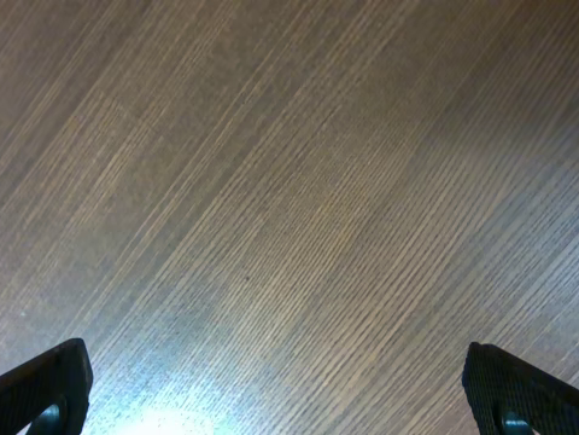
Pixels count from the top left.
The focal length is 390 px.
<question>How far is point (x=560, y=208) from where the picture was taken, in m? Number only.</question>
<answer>0.212</answer>
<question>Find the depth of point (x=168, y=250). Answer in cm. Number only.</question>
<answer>25.1</answer>
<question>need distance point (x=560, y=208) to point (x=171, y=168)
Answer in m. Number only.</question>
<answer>0.228</answer>
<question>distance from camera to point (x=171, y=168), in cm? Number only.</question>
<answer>25.2</answer>
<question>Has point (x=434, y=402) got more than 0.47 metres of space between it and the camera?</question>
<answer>No</answer>
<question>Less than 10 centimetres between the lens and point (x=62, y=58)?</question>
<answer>No</answer>
